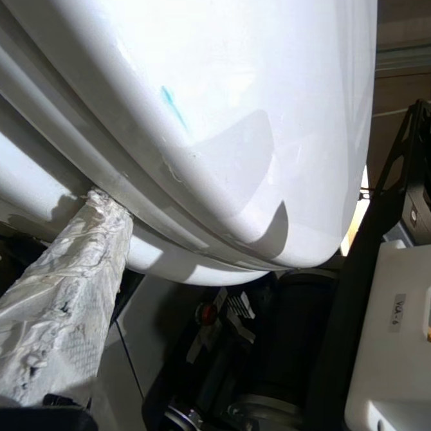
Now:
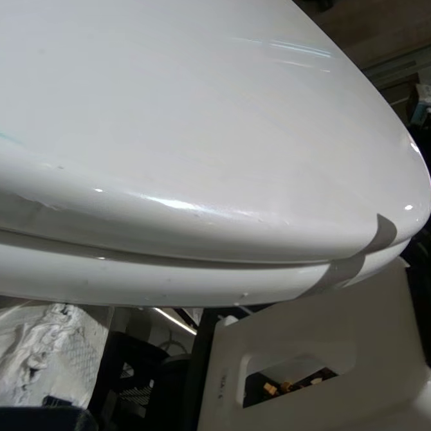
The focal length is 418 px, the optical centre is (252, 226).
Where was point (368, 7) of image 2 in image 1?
out of view
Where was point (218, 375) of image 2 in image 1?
[388, 295]
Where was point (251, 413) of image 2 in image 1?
out of view
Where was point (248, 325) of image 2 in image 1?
out of view
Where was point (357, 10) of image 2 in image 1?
out of view
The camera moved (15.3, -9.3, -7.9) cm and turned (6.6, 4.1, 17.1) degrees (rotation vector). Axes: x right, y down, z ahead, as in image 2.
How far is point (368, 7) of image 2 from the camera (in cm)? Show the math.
Match in image 1: out of view, so can't triangulate
Estimated depth ≈ 180.2 cm
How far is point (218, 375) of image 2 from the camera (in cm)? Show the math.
Match in image 1: (388, 295)
Lens distortion: small
With the camera's turn undone = (388, 295) rotated by (-6.6, -4.1, -17.1) degrees = (380, 304)
Disparity in x = 380 - 218 = 162 px
Pixels from centre = 380 - 252 = 128 px
Depth = (focal length · move right - pixels from centre · move ahead) / disparity = (418 · 15.3 - 128 · (-7.9)) / 162 = (6395.4 - (-1011.2)) / 162 = 7406.6 / 162 = 45.7 cm
